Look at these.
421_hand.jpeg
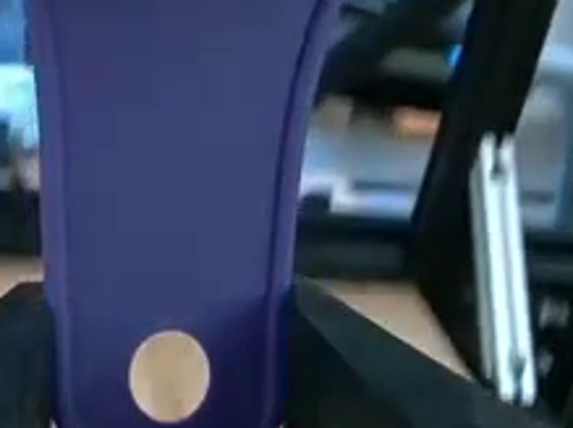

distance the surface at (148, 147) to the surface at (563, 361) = 0.610 meters
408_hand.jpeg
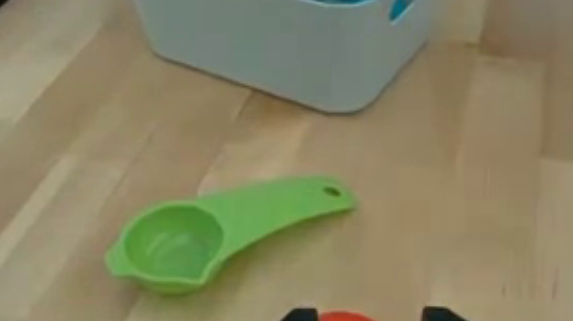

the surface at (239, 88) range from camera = 0.464 meters
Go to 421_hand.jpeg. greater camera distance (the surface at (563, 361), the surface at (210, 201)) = the surface at (563, 361)
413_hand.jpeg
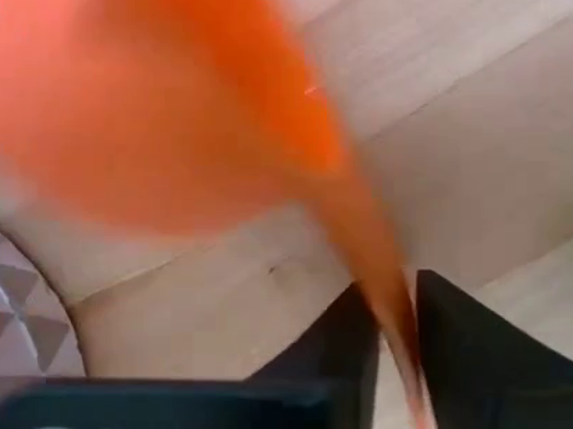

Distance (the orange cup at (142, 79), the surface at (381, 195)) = 0.069 meters
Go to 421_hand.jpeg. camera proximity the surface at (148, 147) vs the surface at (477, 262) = the surface at (148, 147)
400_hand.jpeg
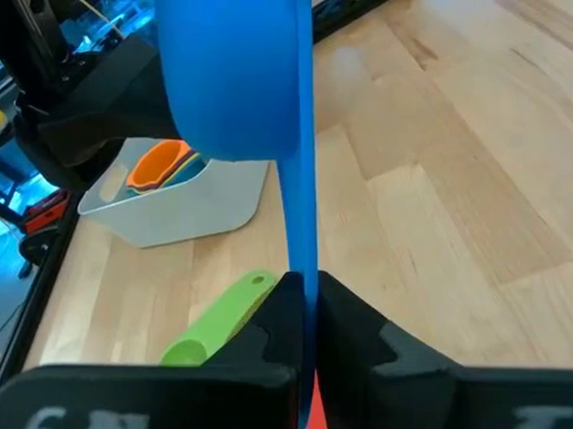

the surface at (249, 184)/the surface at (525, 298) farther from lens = the surface at (249, 184)
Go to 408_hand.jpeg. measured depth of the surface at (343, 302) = 0.326 meters
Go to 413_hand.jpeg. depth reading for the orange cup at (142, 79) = 0.122 meters
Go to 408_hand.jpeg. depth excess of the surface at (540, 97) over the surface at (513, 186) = 0.058 meters
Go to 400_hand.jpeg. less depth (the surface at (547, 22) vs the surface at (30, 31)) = the surface at (30, 31)
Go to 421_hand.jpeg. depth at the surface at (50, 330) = 0.091 meters
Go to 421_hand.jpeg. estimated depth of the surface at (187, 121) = 0.091 meters
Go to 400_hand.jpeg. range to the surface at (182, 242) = 0.420 meters
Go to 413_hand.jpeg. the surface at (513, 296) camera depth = 0.109 meters
